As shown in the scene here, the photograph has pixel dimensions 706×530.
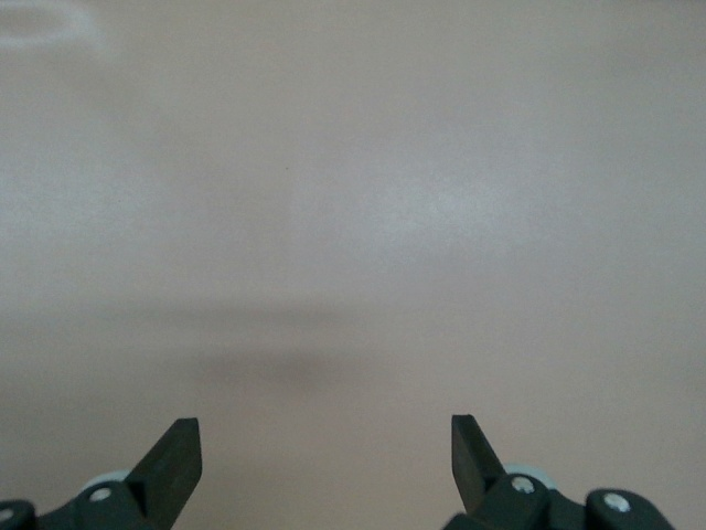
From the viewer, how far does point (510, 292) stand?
597 mm

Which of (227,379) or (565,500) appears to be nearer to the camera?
(565,500)

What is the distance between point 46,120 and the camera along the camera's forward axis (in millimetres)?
611

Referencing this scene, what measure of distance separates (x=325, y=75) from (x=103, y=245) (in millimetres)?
403

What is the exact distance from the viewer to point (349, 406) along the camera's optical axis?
0.61 metres

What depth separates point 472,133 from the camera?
1.936ft

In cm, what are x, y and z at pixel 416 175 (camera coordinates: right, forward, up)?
(8.5, 59.5, 12.8)

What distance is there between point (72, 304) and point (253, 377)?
0.29 metres

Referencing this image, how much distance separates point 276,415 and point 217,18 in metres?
0.57

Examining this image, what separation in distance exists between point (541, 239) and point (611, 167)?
5.42 inches

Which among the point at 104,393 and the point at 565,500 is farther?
the point at 104,393

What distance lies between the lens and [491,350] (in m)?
0.60

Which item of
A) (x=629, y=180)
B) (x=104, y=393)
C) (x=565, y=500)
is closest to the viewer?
(x=565, y=500)

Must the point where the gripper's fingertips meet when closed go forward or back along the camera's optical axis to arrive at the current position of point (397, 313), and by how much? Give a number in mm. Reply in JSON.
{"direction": "forward", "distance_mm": 440}

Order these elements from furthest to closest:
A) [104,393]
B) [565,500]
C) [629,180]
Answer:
[104,393] > [629,180] > [565,500]

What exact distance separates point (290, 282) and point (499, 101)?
0.38 m

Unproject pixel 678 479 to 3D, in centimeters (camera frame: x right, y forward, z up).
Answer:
(45.7, 59.9, -30.1)

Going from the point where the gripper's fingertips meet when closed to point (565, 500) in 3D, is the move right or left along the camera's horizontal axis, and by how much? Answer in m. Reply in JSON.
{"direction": "right", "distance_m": 0.064}

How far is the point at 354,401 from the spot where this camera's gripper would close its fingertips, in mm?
467

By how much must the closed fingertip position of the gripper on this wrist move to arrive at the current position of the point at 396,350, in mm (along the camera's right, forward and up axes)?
(69, 442, -59)

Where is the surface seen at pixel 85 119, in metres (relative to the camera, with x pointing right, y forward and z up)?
(-0.389, 0.609, 0.212)

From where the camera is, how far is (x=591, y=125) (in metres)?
0.58

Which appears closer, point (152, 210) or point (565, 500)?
point (565, 500)

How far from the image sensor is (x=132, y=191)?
611 mm

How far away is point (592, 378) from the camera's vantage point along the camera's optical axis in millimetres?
597

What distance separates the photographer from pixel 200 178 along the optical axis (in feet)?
1.99

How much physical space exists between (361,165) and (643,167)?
0.39 metres
